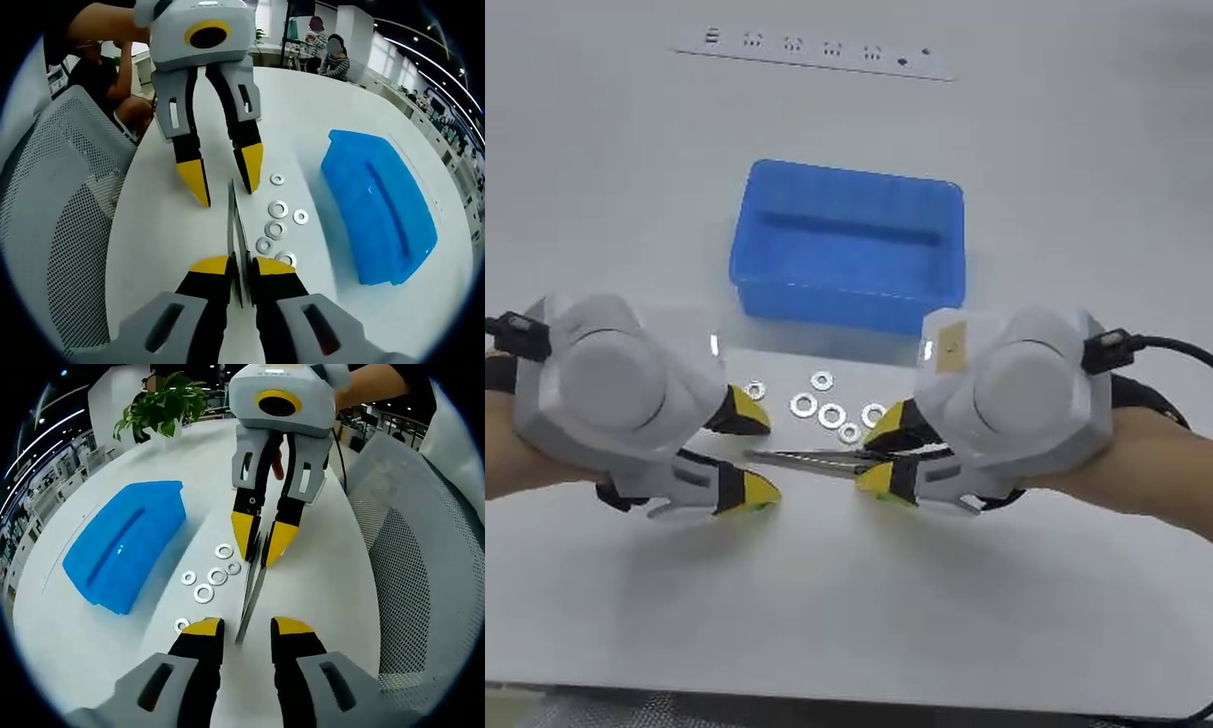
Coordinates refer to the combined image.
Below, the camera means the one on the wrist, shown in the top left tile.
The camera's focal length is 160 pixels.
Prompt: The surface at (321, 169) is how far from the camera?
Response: I'd say 18.5 centimeters.

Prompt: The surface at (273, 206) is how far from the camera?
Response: I'd say 15.2 centimeters.

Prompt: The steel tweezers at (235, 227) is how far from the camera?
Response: I'd say 13.9 centimeters.

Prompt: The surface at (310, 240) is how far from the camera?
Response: I'd say 13.2 centimeters.

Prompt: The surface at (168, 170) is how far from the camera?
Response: I'd say 17.7 centimeters.

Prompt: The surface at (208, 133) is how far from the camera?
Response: I'd say 22.0 centimeters.

